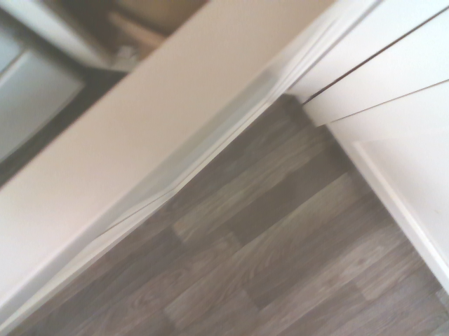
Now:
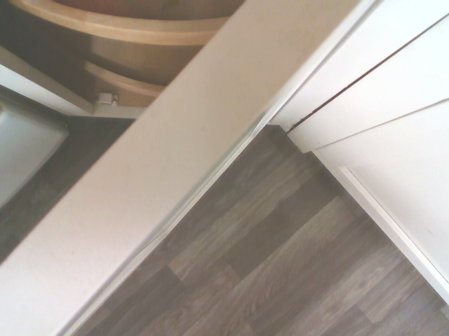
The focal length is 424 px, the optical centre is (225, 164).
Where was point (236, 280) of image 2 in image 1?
[237, 246]
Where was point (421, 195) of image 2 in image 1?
[434, 172]
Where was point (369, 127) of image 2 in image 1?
[391, 98]
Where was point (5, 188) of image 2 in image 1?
[19, 133]
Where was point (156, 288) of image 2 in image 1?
[158, 247]
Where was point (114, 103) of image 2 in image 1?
[133, 57]
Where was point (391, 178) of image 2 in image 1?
[405, 153]
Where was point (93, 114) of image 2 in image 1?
[111, 67]
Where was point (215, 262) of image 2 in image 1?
[218, 227]
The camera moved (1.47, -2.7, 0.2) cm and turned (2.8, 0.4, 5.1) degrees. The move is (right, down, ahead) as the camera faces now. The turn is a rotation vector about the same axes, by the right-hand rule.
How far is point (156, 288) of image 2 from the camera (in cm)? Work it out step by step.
In image 1: (158, 247)
Lens distortion: small
Without the rotation = (158, 247) rotated by (-2.8, -0.4, -5.1) degrees = (163, 275)
Shift in y = 275 - 288 = -13 px
Pixels from centre = 275 - 164 = 111 px
Depth = (focal length * move down - pixels from centre * move ahead) / shift = (424 * (-2.7) - 111 * 0.2) / (-13) = (-1144.8 - 22.2) / (-13) = -1167 / (-13) = 89.8 cm
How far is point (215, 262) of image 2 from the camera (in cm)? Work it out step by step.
In image 1: (218, 227)
Lens distortion: small
Without the rotation = (218, 227) rotated by (-2.8, -0.4, -5.1) degrees = (222, 249)
Shift in y = 249 - 262 = -13 px
Pixels from centre = 249 - 164 = 85 px
Depth = (focal length * move down - pixels from centre * move ahead) / shift = (424 * (-2.7) - 85 * 0.2) / (-13) = (-1144.8 - 17) / (-13) = -1161.8 / (-13) = 89.4 cm
